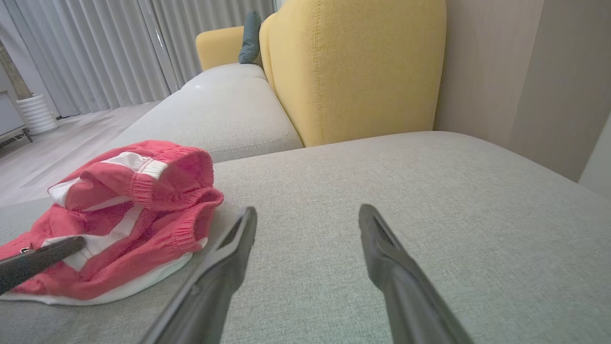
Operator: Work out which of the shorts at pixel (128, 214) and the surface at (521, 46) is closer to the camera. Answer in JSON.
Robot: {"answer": "shorts at pixel (128, 214)"}
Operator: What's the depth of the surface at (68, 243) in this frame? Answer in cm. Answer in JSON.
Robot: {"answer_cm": 18.2}
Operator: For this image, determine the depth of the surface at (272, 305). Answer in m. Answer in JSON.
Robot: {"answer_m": 0.181}
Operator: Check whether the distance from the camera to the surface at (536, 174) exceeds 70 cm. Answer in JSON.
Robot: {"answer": false}
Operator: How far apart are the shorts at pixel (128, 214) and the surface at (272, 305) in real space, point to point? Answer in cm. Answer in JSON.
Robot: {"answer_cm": 15.4}
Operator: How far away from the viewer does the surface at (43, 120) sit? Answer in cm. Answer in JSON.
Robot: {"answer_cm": 263.1}
